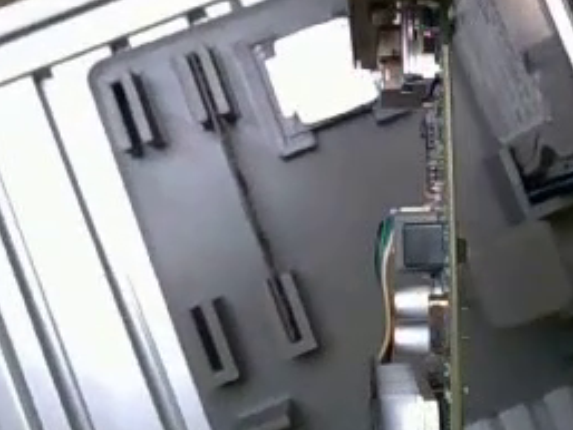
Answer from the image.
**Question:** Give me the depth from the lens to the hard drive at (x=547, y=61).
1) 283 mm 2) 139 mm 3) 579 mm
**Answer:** 1

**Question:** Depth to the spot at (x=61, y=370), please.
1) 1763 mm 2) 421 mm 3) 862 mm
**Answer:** 2

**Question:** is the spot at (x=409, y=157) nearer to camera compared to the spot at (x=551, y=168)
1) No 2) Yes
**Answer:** 1

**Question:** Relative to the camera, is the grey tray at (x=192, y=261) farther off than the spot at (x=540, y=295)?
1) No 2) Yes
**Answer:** 2

